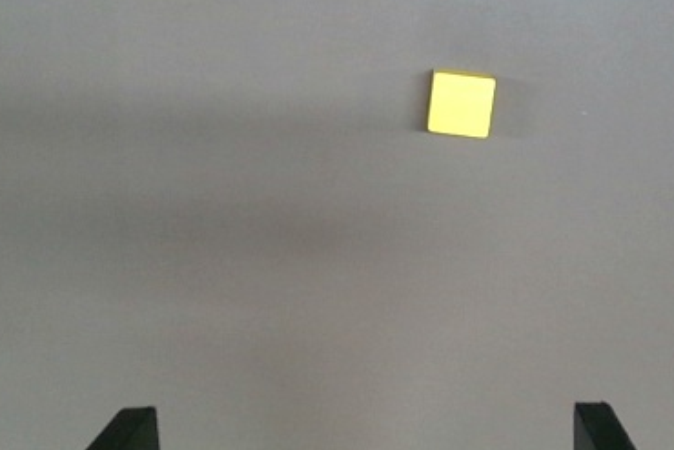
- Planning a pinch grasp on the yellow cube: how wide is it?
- approx. 2 in
